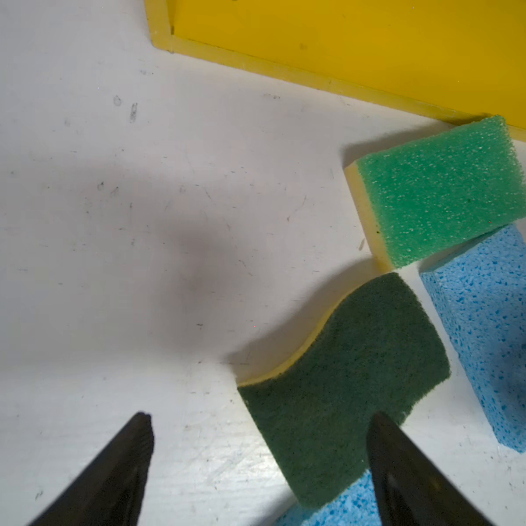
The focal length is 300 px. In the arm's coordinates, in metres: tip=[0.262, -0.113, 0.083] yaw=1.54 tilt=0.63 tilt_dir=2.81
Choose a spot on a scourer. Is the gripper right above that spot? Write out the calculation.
Scourer: pixel (500, 316)
Going straight down, the gripper lands at: (227, 371)
Gap right in the picture ≈ 0.175 m
Gap up in the picture ≈ 0.025 m
Picture right, in the arm's axes = (cos(yaw), sin(yaw)) = (cos(1.54), sin(1.54)) = (0.031, 1.000)
Picture up, in the arm's axes = (-sin(yaw), cos(yaw)) = (-1.000, 0.031)
Move = gap right · picture right + gap up · picture up = 0.175 · (0.031, 1.000) + 0.025 · (-1.000, 0.031) = (-0.020, 0.176) m
Goal = tip + move = (0.262, -0.113) + (-0.020, 0.176) = (0.242, 0.063) m
Distance to move = √((-0.020)² + 0.176²) = 0.177 m
Lined up (within 0.02 m)? 0.177 ≥ 0.02, so no
